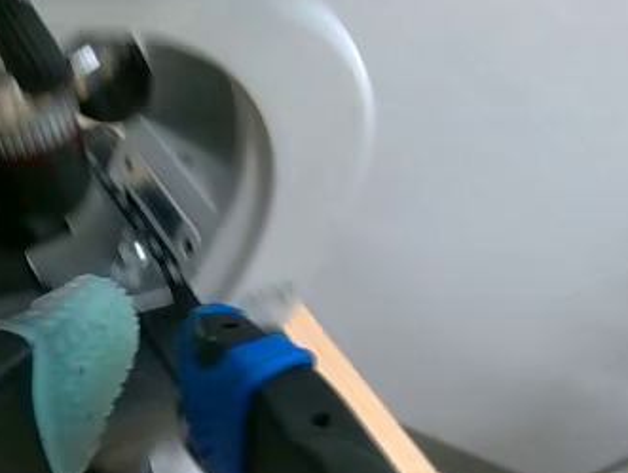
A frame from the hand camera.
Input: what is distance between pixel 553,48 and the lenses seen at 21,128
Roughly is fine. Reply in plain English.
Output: It's about 105 centimeters.
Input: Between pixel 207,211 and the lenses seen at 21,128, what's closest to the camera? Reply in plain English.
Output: The lenses seen at 21,128 is closer to the camera.
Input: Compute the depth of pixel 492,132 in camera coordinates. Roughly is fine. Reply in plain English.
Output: It's roughly 116 centimeters from the lens.
